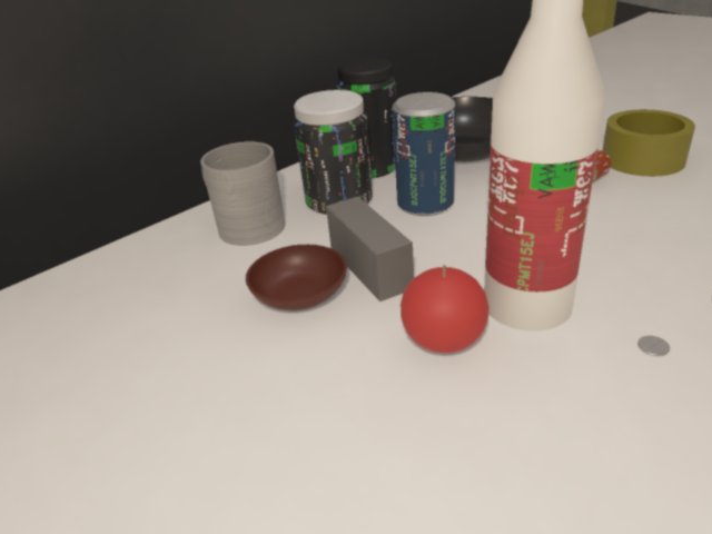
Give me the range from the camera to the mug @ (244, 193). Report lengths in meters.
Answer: 0.606 metres
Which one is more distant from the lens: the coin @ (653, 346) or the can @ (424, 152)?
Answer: The can
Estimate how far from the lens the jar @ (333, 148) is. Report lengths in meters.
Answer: 0.628 metres
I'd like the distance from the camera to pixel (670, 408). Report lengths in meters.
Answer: 0.407 metres
